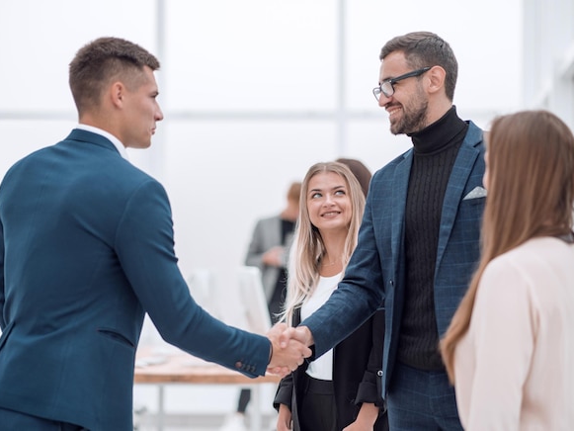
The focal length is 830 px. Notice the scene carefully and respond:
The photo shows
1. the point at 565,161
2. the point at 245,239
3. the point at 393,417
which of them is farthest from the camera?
the point at 245,239

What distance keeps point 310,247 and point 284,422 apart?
610 millimetres

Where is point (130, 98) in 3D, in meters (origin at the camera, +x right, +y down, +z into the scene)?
(-0.39, -0.29, 2.07)

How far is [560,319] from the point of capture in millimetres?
1461

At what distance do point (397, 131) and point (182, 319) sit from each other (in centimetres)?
81

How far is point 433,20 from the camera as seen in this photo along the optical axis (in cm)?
692

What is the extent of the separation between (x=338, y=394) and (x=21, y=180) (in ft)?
3.96

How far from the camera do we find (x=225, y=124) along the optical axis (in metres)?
7.04

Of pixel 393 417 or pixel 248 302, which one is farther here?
pixel 248 302

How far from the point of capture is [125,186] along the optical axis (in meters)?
1.88

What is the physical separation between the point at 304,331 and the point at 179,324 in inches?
21.4

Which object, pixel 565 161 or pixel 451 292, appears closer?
pixel 565 161

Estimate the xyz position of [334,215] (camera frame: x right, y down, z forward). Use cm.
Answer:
(17, 0, 291)

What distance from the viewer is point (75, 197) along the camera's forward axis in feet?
6.13

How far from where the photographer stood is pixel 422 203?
7.24ft

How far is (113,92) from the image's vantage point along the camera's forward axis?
6.71 ft

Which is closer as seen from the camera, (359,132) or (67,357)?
(67,357)

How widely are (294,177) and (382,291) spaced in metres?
4.50

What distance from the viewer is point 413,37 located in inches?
93.8

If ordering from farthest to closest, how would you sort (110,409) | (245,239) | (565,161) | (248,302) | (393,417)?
(245,239), (248,302), (393,417), (110,409), (565,161)

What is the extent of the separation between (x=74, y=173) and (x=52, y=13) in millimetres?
5613

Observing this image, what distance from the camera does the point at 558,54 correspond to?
5.43 m

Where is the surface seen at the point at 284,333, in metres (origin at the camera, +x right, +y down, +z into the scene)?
(-0.01, 0.35, 2.44)
